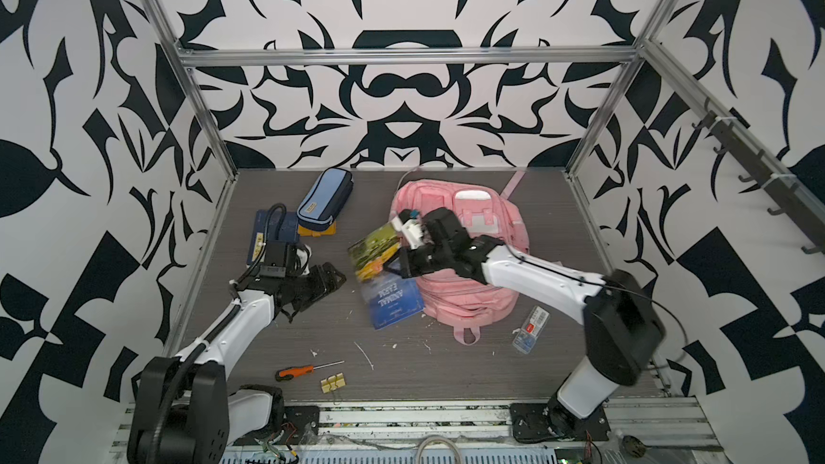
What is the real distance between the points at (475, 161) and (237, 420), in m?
1.03
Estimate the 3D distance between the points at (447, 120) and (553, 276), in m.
0.72
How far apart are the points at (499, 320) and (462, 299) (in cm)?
10.1
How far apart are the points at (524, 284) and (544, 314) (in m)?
0.40
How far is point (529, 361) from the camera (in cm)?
84.4
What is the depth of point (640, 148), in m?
0.97
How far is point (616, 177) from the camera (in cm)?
106.1
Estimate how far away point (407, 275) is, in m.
0.74
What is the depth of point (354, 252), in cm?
88.8
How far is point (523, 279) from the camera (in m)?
0.57
